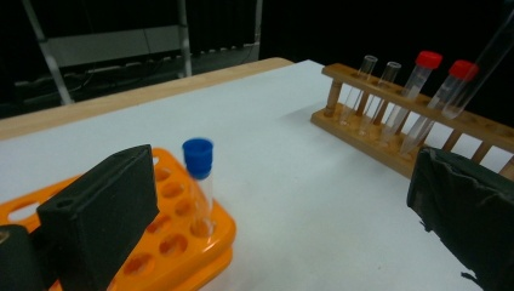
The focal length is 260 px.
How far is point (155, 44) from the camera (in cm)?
167.6
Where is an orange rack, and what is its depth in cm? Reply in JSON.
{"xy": [177, 260], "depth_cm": 16.2}
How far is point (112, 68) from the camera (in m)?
1.963
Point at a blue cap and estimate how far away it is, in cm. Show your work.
Location: (196, 147)
Edges: (197, 138), (197, 178)
Apparent size = 178 - 138 = 40 px
Physical size ≈ 2.2 cm
Depth = focal length · physical size / apparent size = 260 · 2.2 / 40 = 14.3 cm
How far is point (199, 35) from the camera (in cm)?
223.5
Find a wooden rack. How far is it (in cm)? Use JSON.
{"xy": [490, 131], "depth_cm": 24.1}
